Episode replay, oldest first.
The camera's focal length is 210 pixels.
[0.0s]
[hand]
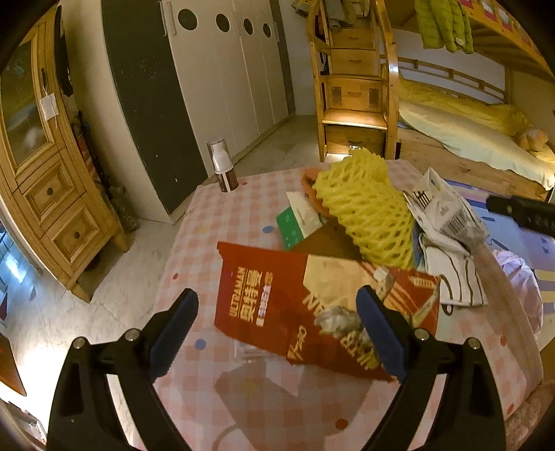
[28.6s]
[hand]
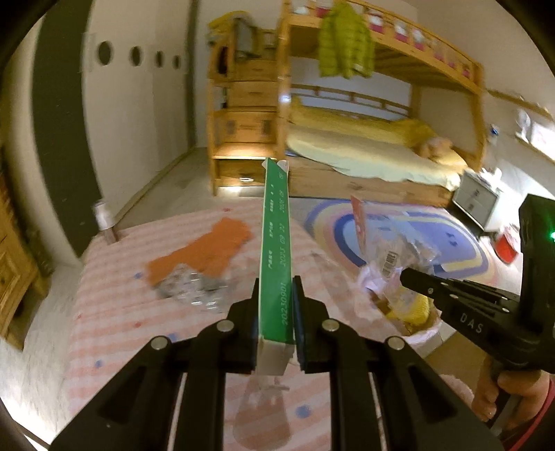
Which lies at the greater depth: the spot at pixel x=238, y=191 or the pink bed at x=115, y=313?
The more distant is the spot at pixel x=238, y=191.
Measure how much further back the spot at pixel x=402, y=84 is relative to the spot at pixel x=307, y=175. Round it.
The spot at pixel x=402, y=84 is 25 inches farther back.
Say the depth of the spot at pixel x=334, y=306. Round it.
The camera is 11 inches from the spot at pixel x=334, y=306.
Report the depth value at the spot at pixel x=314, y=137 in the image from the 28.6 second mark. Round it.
55 inches, roughly.
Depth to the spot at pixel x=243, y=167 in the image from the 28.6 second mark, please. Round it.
Roughly 57 inches.
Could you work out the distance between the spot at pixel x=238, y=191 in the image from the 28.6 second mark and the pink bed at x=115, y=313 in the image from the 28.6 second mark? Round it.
Best guess: 52 inches.
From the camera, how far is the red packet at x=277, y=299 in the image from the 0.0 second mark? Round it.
About 6 inches.
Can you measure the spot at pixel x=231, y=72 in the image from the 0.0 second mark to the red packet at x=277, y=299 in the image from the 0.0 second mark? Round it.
Close to 63 inches.
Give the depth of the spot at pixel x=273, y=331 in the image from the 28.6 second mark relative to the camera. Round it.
The camera is 4 inches from the spot at pixel x=273, y=331 in the image from the 28.6 second mark.
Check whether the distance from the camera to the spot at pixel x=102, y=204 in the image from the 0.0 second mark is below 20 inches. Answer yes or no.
No
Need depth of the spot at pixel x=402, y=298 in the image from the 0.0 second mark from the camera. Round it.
Somewhere near 5 inches.
